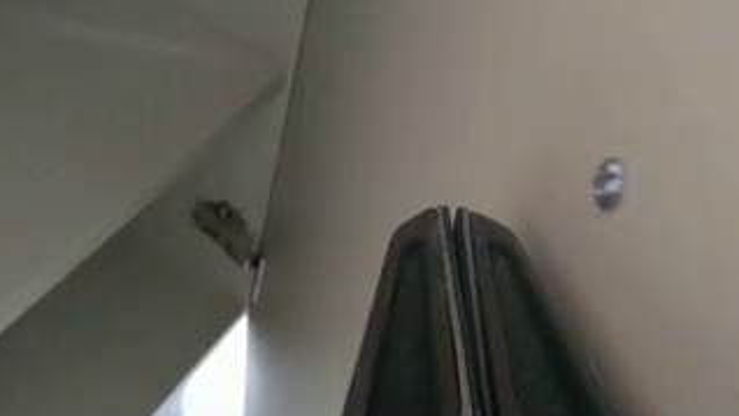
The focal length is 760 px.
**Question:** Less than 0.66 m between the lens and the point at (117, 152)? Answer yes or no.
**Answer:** yes

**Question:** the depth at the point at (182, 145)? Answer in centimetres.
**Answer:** 44 cm

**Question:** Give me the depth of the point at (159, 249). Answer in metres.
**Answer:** 0.68 m

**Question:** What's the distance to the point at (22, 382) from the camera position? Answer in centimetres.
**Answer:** 59 cm

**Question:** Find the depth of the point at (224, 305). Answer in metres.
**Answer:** 0.69 m

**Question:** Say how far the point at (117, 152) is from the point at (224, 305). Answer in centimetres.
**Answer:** 29 cm

